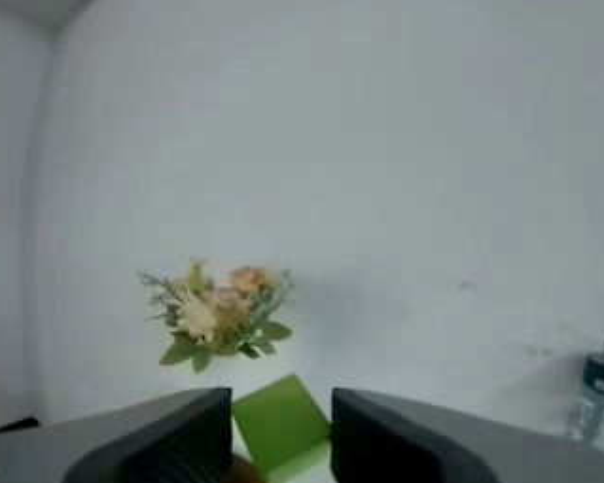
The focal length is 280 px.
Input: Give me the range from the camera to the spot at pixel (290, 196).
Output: 465 millimeters
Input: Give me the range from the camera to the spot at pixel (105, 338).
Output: 655 millimeters
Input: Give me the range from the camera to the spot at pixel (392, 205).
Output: 407 millimeters
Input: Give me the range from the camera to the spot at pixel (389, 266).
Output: 408 millimeters
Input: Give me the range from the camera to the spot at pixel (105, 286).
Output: 653 millimeters
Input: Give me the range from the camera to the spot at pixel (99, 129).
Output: 682 millimeters
